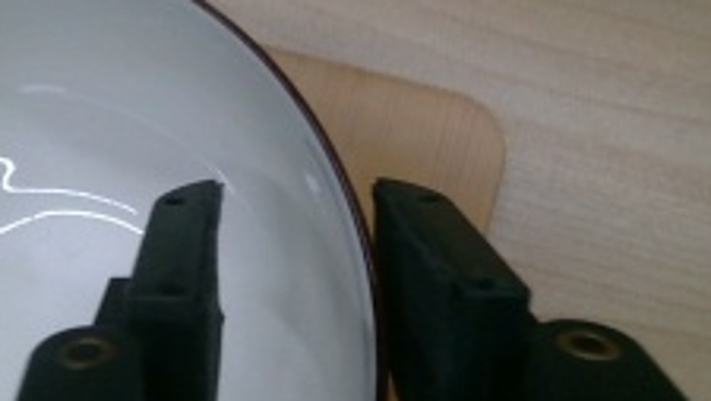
In camera coordinates, pixel (655, 23) has a depth of 6.7 in.
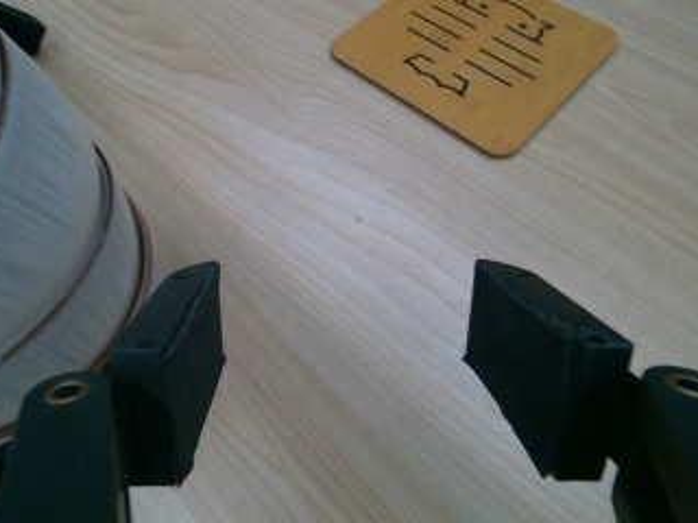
In camera coordinates, pixel (232, 393) has a depth of 8.4 in.
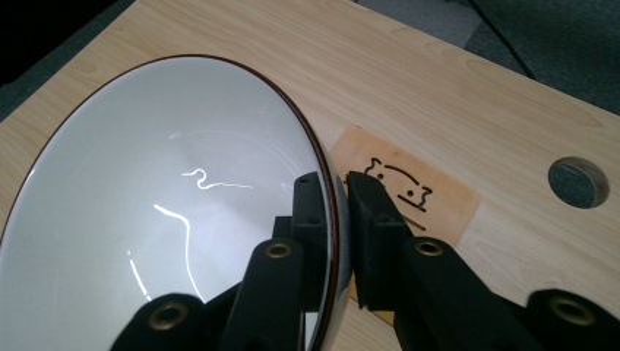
In camera coordinates, the bowl near (145, 212) has a depth of 7.0 in.
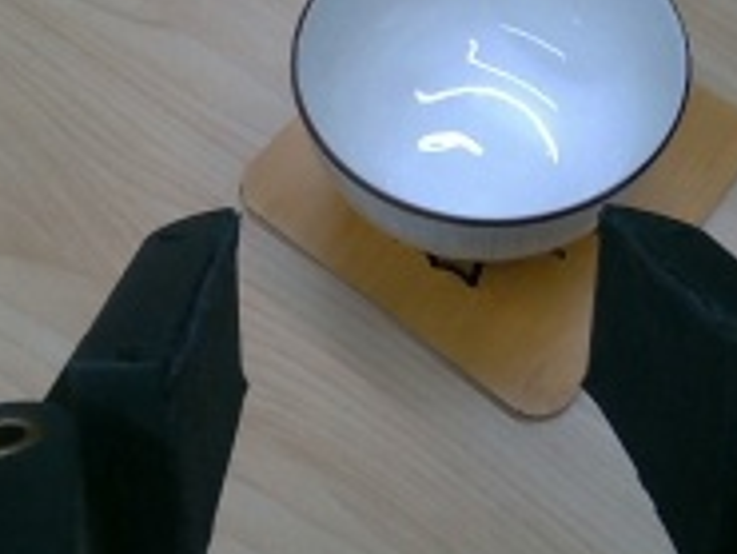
In camera coordinates, pixel (37, 185) has a depth of 13.0 in.
